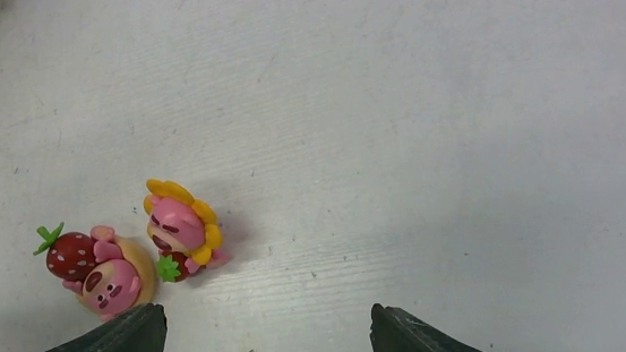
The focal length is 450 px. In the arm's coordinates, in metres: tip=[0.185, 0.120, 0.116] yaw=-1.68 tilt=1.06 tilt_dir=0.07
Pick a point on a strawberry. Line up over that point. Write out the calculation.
Strawberry: at (69, 259)
Spot straight below the gripper: (323, 304)
Error right in the picture ≈ -0.144 m
Error up in the picture ≈ 0.025 m
Picture right, in the arm's axes = (cos(yaw), sin(yaw)) = (cos(-1.68), sin(-1.68)) = (-0.109, -0.994)
Picture up, in the arm's axes = (-sin(yaw), cos(yaw)) = (0.994, -0.109)
Move = error right × picture right + error up × picture up = -0.144 × (-0.109, -0.994) + 0.025 × (0.994, -0.109) = (0.041, 0.140) m
Goal = tip + move = (0.185, 0.120) + (0.041, 0.140) = (0.226, 0.260) m
Length of the move = √(0.041² + 0.140²) = 0.146 m
Lined up already (within 0.02 m)? 0.146 ≥ 0.02, so no
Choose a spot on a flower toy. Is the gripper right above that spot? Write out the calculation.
Flower toy: at (185, 231)
Spot straight below the gripper: (323, 304)
Error right in the picture ≈ -0.069 m
Error up in the picture ≈ 0.039 m
Picture right, in the arm's axes = (cos(yaw), sin(yaw)) = (cos(-1.68), sin(-1.68)) = (-0.109, -0.994)
Picture up, in the arm's axes = (-sin(yaw), cos(yaw)) = (0.994, -0.109)
Move = error right × picture right + error up × picture up = -0.069 × (-0.109, -0.994) + 0.039 × (0.994, -0.109) = (0.046, 0.064) m
Goal = tip + move = (0.185, 0.120) + (0.046, 0.064) = (0.231, 0.184) m
Length of the move = √(0.046² + 0.064²) = 0.079 m
Lined up (within 0.02 m)? 0.079 ≥ 0.02, so no
